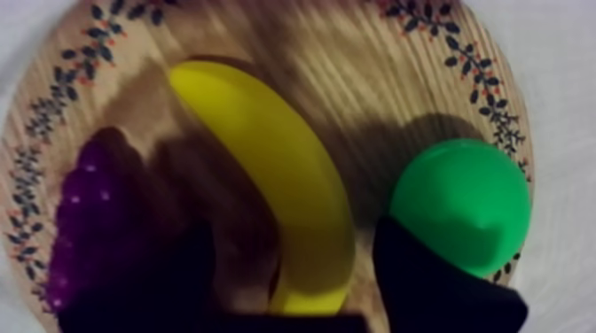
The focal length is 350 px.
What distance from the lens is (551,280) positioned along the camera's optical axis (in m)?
0.219

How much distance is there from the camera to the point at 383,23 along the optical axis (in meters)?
0.140

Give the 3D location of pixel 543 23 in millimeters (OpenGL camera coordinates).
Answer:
(140, 86, -157)

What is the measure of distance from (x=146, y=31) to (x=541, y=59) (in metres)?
0.210

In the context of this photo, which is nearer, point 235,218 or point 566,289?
point 235,218

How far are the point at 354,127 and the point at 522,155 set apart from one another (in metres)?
0.101

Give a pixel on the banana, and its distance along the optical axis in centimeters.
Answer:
[275, 151], 12.0 centimeters

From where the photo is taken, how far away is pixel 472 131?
6.36 inches

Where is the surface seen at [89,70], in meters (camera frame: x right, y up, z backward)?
(-0.095, 0.043, -0.124)

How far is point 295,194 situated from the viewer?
0.404 feet

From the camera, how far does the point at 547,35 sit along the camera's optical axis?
0.160 meters

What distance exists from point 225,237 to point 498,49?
0.166m

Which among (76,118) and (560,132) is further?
(560,132)

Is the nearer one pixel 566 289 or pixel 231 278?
pixel 231 278

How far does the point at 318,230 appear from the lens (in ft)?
0.416

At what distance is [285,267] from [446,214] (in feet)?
0.219

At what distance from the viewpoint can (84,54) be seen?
12.1 centimetres

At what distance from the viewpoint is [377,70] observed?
0.147 metres
